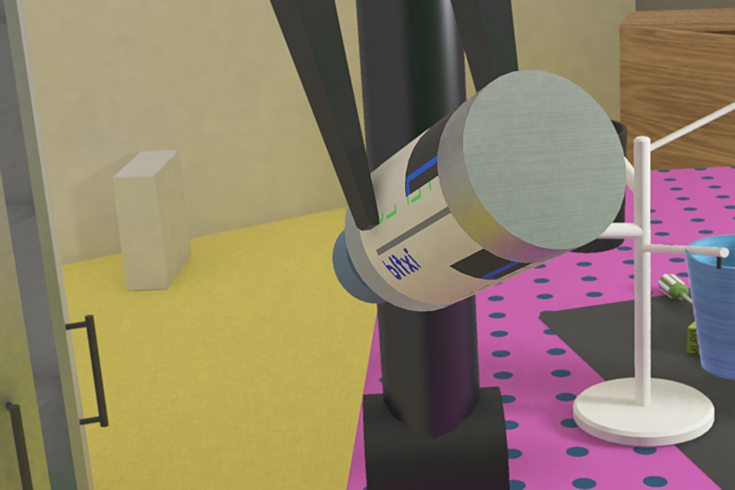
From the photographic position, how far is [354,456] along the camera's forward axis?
1.050m

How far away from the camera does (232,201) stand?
4685mm

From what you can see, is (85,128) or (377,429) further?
(85,128)

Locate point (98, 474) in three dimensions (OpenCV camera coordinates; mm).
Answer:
(-616, 525, 2822)

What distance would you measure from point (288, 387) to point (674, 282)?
1.982m

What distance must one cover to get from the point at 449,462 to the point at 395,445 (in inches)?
1.36

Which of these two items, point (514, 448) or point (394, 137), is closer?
point (394, 137)

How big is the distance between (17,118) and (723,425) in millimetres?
1130

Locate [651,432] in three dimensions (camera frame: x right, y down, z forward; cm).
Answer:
(23.6, 15.6, 102.4)

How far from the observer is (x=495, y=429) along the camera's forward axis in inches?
30.01

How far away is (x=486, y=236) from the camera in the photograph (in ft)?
1.061

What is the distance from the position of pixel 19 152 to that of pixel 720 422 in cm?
112.4

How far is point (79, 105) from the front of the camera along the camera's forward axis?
4.321m

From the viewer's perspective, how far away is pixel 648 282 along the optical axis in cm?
104.0

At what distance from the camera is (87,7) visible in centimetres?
425.8

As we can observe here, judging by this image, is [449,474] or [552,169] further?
[449,474]

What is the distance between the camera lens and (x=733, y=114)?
7.570ft
